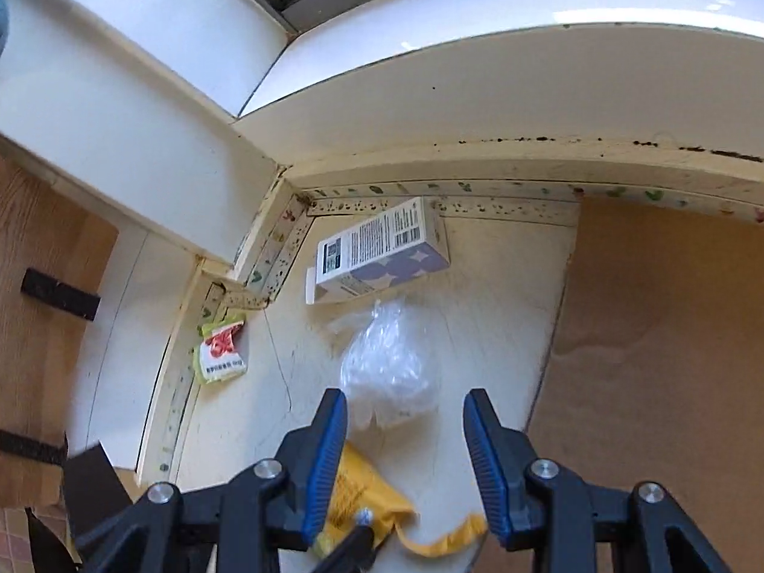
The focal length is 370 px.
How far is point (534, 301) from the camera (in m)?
0.197
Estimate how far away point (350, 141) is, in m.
0.254
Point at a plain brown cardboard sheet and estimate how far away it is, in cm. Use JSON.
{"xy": [690, 361], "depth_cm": 13.4}
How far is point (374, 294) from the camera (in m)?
0.262
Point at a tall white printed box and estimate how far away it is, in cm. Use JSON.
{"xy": [401, 244], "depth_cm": 21.9}
